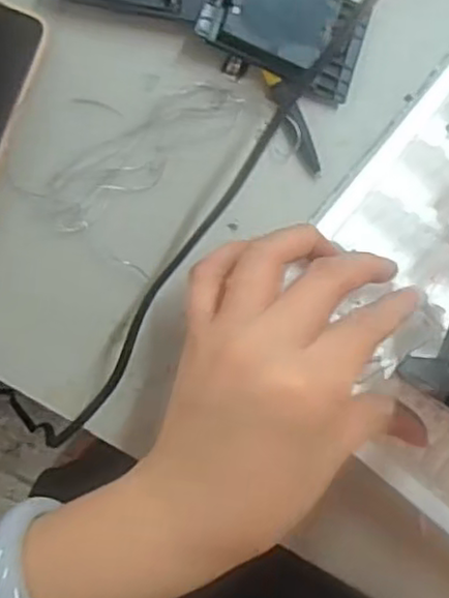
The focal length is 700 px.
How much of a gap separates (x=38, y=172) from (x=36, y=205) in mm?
16

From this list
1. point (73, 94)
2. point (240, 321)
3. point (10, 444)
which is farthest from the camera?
point (10, 444)

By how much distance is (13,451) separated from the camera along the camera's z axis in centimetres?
103.6

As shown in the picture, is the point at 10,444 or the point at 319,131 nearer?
the point at 319,131

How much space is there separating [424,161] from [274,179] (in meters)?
0.07

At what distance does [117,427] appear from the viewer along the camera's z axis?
0.35 meters

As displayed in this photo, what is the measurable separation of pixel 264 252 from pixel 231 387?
0.05 metres

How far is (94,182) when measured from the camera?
0.34 m

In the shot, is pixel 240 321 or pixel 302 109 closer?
pixel 240 321

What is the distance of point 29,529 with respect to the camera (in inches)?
11.40

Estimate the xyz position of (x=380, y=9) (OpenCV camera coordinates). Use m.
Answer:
(0.080, -0.150, 0.353)

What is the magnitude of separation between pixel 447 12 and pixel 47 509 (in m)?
0.31

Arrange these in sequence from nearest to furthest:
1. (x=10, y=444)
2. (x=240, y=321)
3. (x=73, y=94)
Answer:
(x=240, y=321) → (x=73, y=94) → (x=10, y=444)

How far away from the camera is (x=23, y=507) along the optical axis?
0.966 ft

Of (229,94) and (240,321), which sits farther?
(229,94)

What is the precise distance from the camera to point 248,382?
10.19 inches

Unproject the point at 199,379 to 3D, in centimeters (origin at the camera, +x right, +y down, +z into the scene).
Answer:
(-1.0, 3.1, 27.6)

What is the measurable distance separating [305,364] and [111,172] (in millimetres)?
149

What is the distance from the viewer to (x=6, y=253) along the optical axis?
0.34 meters

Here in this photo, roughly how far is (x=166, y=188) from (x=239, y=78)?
0.221 ft

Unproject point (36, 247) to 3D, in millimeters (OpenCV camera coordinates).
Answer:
(-90, -25, 338)

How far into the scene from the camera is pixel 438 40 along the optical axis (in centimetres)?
35.9

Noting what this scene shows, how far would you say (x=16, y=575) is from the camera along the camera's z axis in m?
0.28
